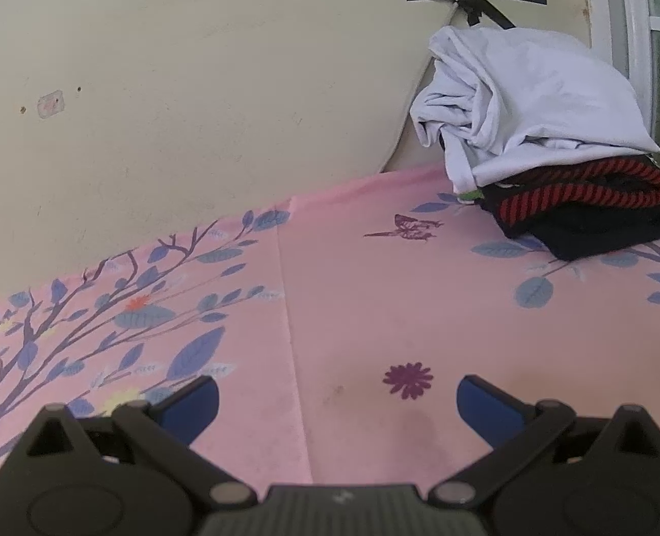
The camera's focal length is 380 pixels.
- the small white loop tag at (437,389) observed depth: No small white loop tag in view.
